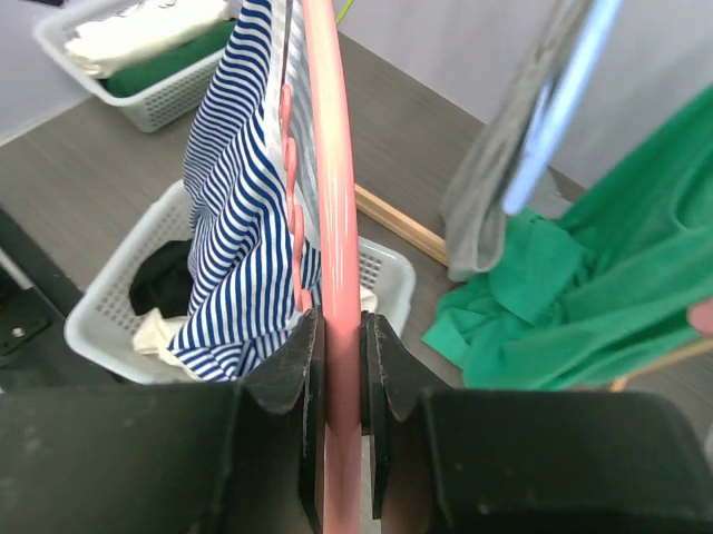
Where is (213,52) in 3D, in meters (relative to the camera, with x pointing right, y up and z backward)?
(-0.243, 0.359, -0.725)

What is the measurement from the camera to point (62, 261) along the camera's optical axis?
629 mm

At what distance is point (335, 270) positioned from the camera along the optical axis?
0.130 meters

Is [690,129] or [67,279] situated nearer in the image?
[690,129]

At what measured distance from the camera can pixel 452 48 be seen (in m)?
0.777

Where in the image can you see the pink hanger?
[331, 134]

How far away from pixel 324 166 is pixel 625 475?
117 mm

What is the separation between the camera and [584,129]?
71.3 cm

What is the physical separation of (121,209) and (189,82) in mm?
233

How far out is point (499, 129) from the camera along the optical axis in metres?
0.364

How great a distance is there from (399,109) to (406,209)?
233mm

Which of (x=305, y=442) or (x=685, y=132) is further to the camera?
(x=685, y=132)

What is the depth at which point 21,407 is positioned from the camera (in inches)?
1.32

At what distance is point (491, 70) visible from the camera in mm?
754

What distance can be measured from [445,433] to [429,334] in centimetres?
58.7

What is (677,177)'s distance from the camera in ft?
1.359

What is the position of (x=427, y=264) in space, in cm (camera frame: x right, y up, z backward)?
(10.7, 0.4, -67.6)

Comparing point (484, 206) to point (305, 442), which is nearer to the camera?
point (305, 442)
